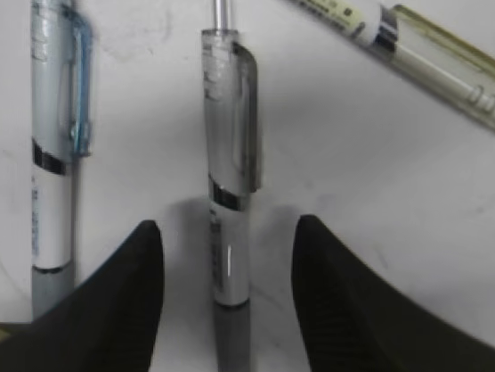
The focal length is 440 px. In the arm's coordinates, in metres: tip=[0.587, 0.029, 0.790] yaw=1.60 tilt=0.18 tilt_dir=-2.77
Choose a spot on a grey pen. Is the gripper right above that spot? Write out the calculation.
Grey pen: pixel (231, 143)
Going straight down, the gripper lands at: (229, 237)
Offset right in the picture ≈ 0.001 m
Offset up in the picture ≈ 0.030 m
Picture right, in the arm's axes = (cos(yaw), sin(yaw)) = (cos(1.60), sin(1.60)) = (-0.029, 1.000)
Picture up, in the arm's axes = (-sin(yaw), cos(yaw)) = (-1.000, -0.029)
Move = offset right × picture right + offset up × picture up = 0.001 × (-0.029, 1.000) + 0.030 × (-1.000, -0.029) = (-0.030, 0.000) m
Target = tip + move = (0.587, 0.029) + (-0.030, 0.000) = (0.557, 0.029) m
Length of the move = √((-0.030)² + 0.000²) = 0.030 m
Lined up (within 0.02 m)? 0.030 ≥ 0.02, so no
